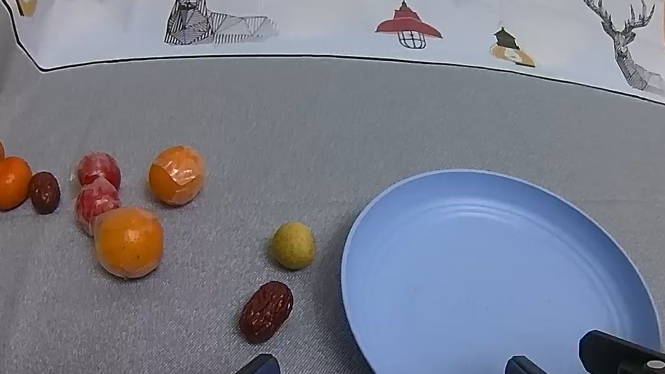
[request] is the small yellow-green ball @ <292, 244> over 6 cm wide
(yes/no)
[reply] No
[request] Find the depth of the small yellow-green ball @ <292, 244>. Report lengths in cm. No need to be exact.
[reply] 24 cm
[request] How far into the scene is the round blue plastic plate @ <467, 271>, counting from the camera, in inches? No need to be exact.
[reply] 11 in
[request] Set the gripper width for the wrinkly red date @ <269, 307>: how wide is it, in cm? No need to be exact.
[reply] 2 cm
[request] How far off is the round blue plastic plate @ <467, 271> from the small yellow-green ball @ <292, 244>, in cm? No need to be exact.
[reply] 11 cm
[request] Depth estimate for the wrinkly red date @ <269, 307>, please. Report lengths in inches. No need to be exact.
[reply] 8 in
